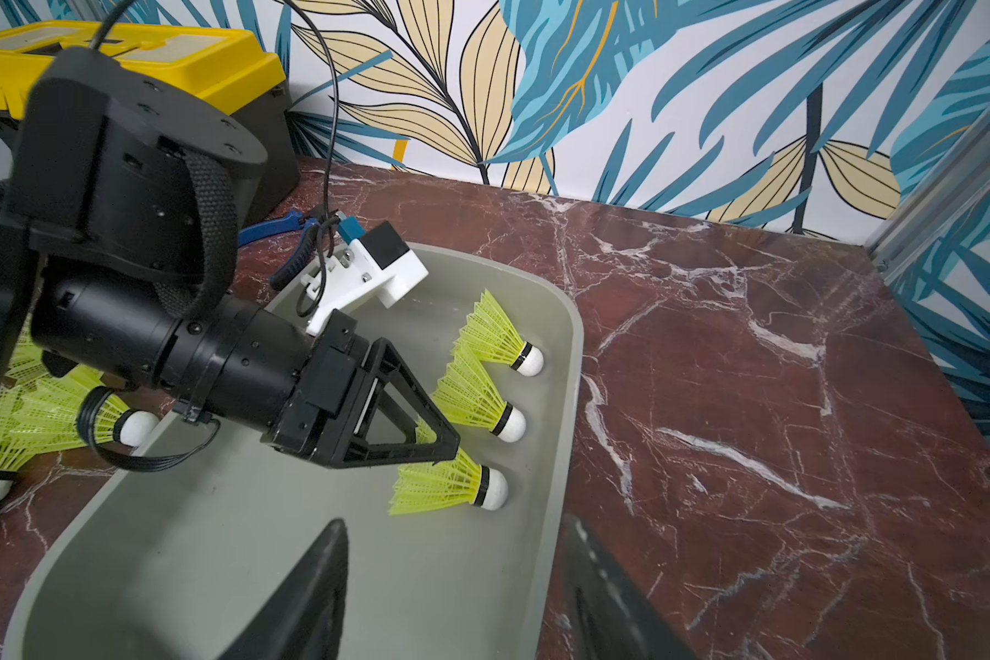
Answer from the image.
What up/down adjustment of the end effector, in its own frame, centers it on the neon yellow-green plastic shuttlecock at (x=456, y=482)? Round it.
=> 11 cm down
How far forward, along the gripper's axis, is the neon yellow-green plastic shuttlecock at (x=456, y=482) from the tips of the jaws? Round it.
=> about 12 cm
